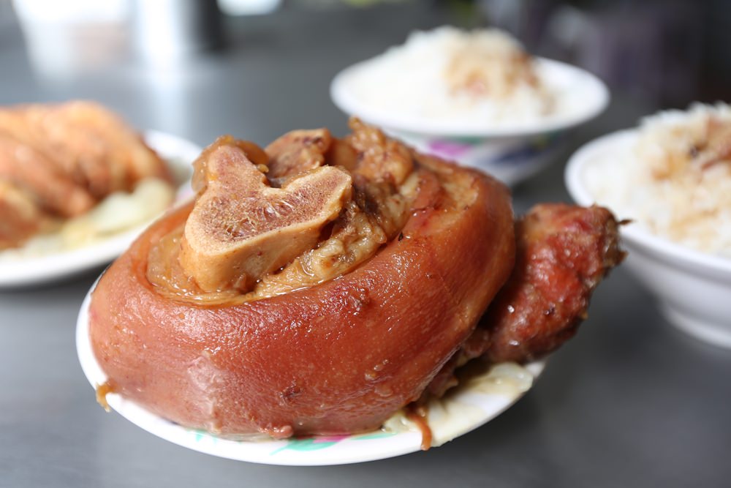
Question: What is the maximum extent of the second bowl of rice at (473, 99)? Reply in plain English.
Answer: The true length of the second bowl of rice at (473, 99), not its pixel size, is 12.3cm.

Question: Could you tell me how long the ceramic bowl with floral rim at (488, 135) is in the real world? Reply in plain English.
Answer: Tip to tip, the ceramic bowl with floral rim at (488, 135) measures about 11.3cm.

